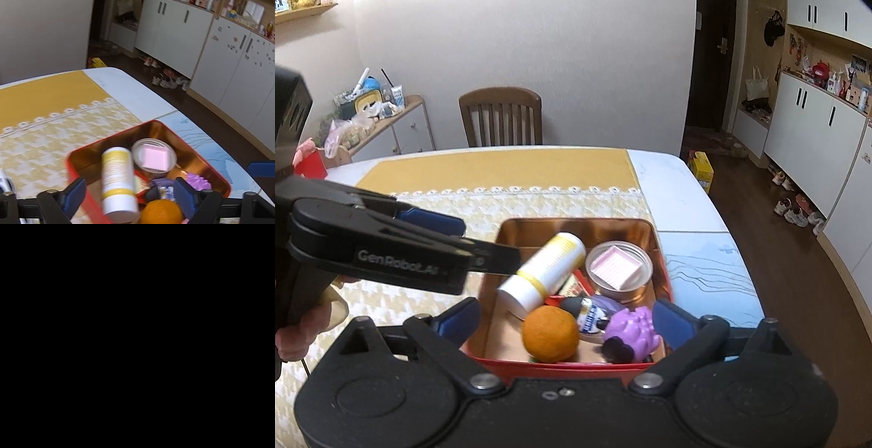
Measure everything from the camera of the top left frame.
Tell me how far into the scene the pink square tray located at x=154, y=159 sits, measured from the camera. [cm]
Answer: approx. 31.2 centimeters
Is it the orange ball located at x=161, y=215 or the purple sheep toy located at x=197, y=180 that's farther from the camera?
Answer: the purple sheep toy
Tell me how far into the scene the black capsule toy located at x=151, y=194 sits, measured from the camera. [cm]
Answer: approx. 25.7 centimeters
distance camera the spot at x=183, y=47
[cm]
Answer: approx. 208.7 centimeters
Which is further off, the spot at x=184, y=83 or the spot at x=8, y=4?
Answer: the spot at x=184, y=83
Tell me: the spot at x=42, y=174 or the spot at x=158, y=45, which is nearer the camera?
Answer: the spot at x=42, y=174
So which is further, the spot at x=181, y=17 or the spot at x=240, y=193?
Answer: the spot at x=181, y=17
